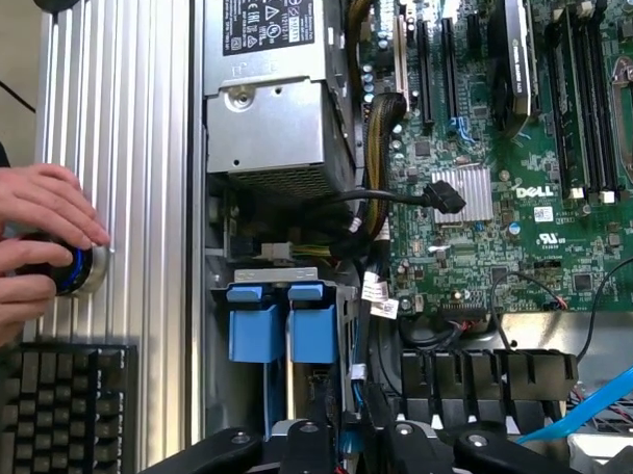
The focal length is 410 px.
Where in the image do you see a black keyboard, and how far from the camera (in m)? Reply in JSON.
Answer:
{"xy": [64, 404], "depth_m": 0.360}

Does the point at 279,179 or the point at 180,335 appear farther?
the point at 180,335

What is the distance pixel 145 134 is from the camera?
425mm

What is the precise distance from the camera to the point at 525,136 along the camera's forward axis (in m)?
0.33

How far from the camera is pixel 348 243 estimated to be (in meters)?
0.28

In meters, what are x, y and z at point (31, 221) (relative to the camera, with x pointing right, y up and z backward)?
(-0.245, 0.013, -0.347)

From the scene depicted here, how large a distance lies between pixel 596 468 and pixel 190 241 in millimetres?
249

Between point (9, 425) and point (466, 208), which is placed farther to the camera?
point (9, 425)

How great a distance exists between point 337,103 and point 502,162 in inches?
6.51

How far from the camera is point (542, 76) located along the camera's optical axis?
32.9cm

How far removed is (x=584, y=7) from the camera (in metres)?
0.31

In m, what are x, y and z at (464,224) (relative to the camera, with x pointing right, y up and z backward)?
(0.119, 0.010, -0.329)

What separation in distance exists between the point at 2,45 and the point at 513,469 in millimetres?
2030

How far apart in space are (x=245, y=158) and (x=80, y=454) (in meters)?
0.32

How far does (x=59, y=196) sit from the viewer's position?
1.206ft

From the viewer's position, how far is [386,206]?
270 mm

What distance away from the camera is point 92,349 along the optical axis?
37.1 centimetres
